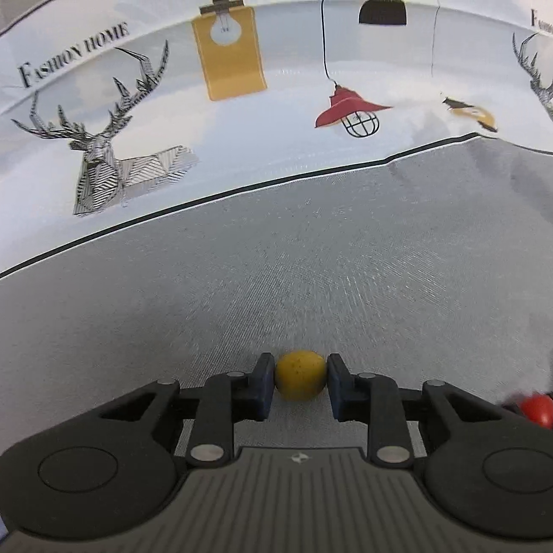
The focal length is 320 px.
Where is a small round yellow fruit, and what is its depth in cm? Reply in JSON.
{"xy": [300, 374], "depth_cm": 12.9}
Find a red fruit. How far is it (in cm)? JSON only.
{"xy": [539, 409], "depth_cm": 14.2}
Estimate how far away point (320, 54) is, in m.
0.265
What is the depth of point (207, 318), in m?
0.183
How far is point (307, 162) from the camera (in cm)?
24.1
